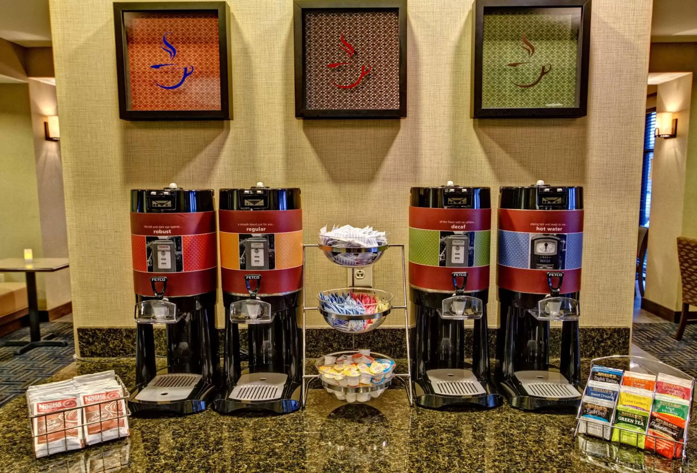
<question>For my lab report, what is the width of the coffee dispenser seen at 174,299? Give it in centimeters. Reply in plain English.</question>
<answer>To fit around the coffee dispenser seen at 174,299, the fingers should spread 18.5 cm.</answer>
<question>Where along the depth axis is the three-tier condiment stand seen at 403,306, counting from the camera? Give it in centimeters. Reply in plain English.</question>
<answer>The three-tier condiment stand seen at 403,306 has a depth from the camera of 156.5 cm.</answer>
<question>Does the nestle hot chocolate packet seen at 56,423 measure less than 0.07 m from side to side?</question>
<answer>no</answer>
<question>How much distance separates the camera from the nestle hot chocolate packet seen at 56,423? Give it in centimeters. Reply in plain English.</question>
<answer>Along the camera's viewing axis, the nestle hot chocolate packet seen at 56,423 is 134.5 cm out.</answer>
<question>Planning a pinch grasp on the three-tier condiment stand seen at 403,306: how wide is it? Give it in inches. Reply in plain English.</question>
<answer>Measured across, the three-tier condiment stand seen at 403,306 comes to 10.7 in.</answer>
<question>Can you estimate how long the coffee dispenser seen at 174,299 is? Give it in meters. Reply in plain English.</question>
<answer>The longest visible dimension of the coffee dispenser seen at 174,299 is 0.550 m.</answer>
